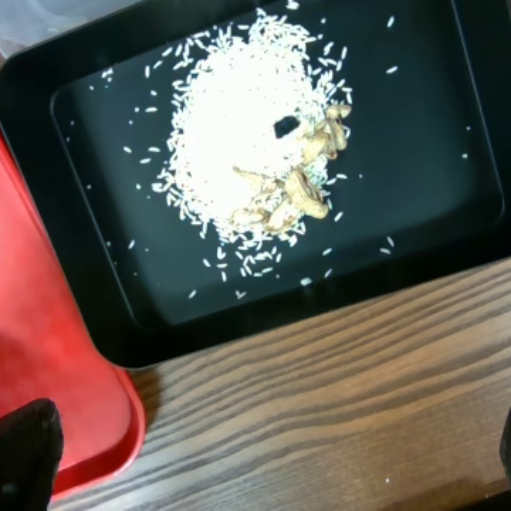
**How far should the hand move laterally to line up with the black tray at (460,206), in cm?**
11 cm right

**Determine the axial distance between the fingertips and the black tray at (460,206). Give it in cm.**
Around 20 cm

